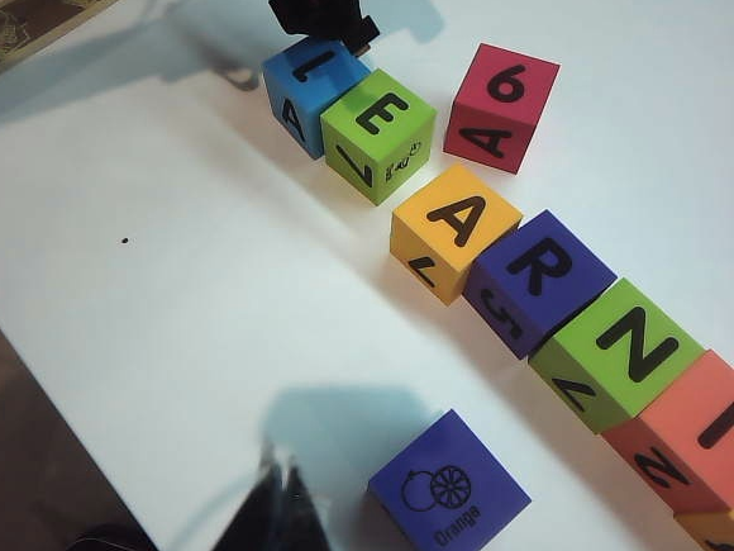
In gripper coordinates, the offset from the fingertips to the purple block at [448, 492] is 5.6 centimetres to the right, 14.0 centimetres down and 10.2 centimetres forward.
The red block at [503, 107] sits 34.2 centimetres from the camera.
Relative to the jaws, the side-to-side position of the red block at [503, 107] is 10.2 centimetres to the right.
